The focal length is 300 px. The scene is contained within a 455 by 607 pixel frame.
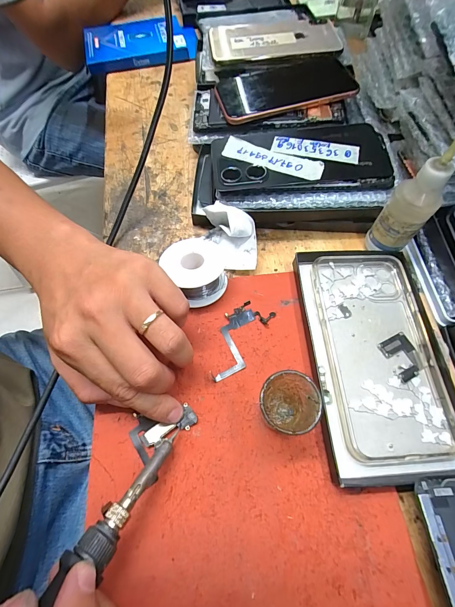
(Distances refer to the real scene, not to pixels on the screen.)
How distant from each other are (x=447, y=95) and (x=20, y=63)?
0.694 meters

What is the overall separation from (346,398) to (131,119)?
1.294 feet

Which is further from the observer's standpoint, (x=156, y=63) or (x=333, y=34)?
(x=156, y=63)

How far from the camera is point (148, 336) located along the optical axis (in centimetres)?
18.3

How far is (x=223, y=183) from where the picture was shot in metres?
0.270

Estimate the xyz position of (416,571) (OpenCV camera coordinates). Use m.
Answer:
(0.115, 0.162, 0.179)

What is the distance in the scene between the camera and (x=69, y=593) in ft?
0.428

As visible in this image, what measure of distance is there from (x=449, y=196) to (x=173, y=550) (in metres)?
0.333

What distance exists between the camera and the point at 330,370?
22.7 cm

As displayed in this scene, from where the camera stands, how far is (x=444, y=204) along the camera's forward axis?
0.819ft

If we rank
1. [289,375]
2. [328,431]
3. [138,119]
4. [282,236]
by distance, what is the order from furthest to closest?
[138,119]
[282,236]
[328,431]
[289,375]

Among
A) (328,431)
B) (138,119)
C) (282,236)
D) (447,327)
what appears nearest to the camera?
(328,431)

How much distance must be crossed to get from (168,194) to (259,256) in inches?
4.81

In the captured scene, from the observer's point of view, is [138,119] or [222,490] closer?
[222,490]

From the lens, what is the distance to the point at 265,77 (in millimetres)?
349

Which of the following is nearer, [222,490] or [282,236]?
[222,490]

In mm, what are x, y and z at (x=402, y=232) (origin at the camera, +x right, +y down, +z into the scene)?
(143, -58, 241)

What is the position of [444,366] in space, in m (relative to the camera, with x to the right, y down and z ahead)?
(0.163, 0.047, 0.223)

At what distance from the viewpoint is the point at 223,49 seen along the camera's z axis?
35.1 cm

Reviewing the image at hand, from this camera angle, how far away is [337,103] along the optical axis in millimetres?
314

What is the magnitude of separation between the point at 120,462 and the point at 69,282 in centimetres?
12.9

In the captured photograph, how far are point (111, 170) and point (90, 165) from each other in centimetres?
39.7

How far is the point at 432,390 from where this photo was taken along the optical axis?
0.734ft
